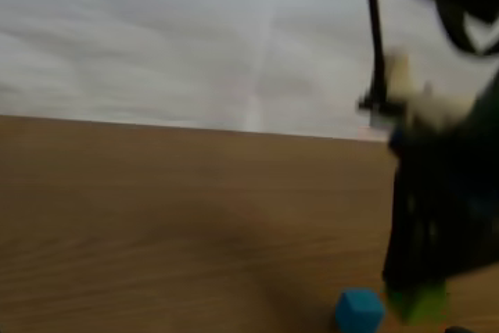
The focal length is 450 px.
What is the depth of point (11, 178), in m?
0.460
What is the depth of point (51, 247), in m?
0.380
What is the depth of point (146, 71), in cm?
59.7
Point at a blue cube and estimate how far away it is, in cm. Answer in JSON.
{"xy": [361, 307], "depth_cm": 34.7}
